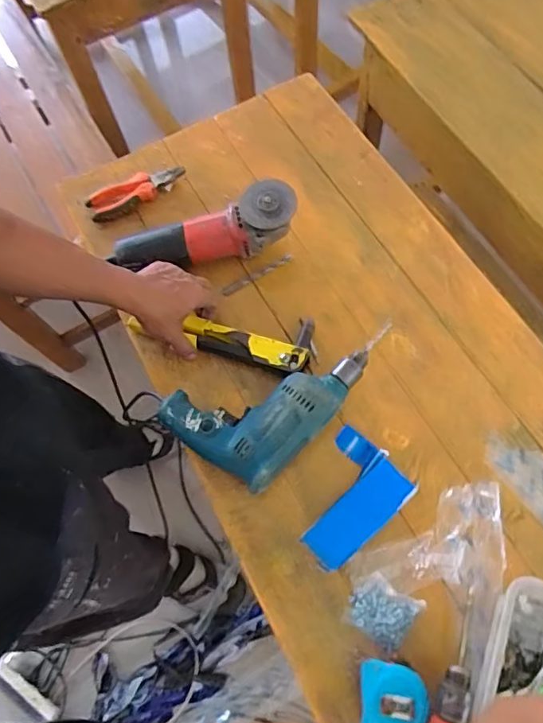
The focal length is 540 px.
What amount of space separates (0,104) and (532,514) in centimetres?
146.3

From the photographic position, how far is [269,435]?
621 mm

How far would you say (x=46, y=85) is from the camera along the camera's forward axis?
4.438 feet

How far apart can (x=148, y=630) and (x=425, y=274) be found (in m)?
1.02

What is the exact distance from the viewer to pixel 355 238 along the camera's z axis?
78.1 cm

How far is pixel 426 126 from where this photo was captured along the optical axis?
91.7 centimetres

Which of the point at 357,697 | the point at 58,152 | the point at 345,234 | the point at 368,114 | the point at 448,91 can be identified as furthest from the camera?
the point at 58,152

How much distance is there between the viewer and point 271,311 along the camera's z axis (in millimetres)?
749

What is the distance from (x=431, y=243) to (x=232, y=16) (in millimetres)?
979

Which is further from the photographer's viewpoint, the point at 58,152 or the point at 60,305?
the point at 60,305

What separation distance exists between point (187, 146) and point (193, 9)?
1561 mm

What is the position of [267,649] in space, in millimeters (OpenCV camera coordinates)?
(-10, 651, 1221)

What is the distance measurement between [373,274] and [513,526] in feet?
1.20

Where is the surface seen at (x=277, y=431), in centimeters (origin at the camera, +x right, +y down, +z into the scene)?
(0.7, 8.1, 62.2)

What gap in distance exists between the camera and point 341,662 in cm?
57.5

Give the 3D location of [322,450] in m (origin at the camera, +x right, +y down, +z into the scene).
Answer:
(0.063, 0.112, 0.673)

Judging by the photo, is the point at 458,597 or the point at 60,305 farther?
the point at 60,305

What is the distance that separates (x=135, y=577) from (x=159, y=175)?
619 millimetres

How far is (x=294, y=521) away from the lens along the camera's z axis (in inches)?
25.04

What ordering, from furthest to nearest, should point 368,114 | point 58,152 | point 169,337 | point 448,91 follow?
point 58,152 > point 368,114 > point 448,91 > point 169,337

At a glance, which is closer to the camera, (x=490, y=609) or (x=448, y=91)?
(x=490, y=609)

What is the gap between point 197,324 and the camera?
2.363 ft

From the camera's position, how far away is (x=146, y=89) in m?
1.74
